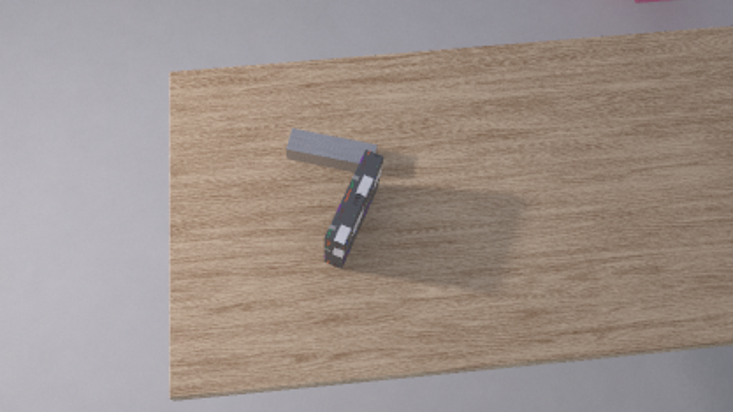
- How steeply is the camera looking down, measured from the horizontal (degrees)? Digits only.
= 64
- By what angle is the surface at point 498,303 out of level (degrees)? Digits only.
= 0
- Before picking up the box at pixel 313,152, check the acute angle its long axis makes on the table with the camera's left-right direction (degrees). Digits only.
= 11
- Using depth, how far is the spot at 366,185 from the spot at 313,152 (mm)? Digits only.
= 127
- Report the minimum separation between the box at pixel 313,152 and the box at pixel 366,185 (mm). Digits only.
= 14
